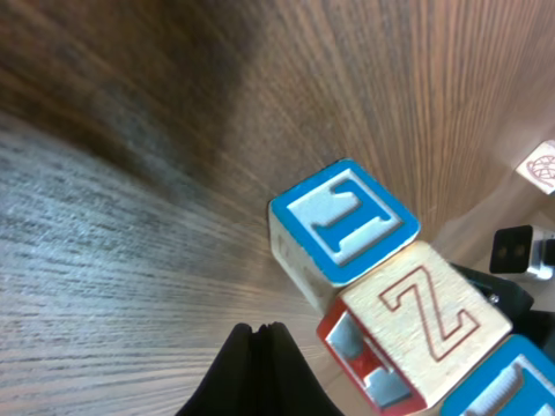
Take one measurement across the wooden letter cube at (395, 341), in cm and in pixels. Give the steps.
Physical size ~ 3.8 cm
Opposite edges: (355, 382), (460, 276)
Apparent size = sqrt((460 - 355)**2 + (382 - 276)**2) = 149 px
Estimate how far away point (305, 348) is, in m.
0.325
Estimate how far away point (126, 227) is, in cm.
7.8
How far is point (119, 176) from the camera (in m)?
0.067
